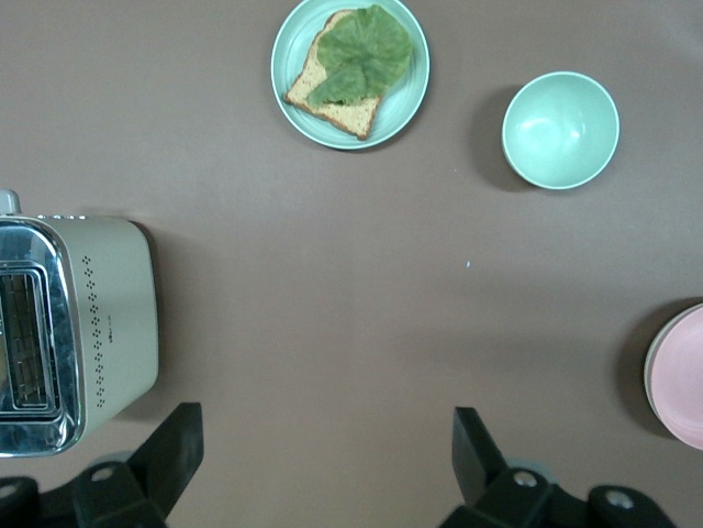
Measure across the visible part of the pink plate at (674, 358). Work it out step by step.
Physical size ≈ 14.8 cm
Opposite edges: (673, 319), (673, 433)
Size in the image = 433 - 319 = 114 px
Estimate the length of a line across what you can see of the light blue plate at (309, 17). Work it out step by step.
Physical size ≈ 20.0 cm
Opposite edges: (271, 74), (428, 74)
Size in the image = 428 - 271 = 157 px
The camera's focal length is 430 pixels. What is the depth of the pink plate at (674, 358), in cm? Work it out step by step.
Depth = focal length × physical size / size in the image = 430 × 14.8 / 114 = 55.8 cm
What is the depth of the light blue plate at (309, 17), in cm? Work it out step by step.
Depth = focal length × physical size / size in the image = 430 × 20.0 / 157 = 54.8 cm
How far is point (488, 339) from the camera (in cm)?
58.1
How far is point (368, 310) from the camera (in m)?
0.586
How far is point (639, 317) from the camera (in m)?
0.567
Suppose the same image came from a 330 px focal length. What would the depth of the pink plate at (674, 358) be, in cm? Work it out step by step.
Depth = focal length × physical size / size in the image = 330 × 14.8 / 114 = 42.8 cm
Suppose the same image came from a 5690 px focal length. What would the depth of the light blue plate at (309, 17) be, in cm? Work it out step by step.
Depth = focal length × physical size / size in the image = 5690 × 20.0 / 157 = 724.8 cm
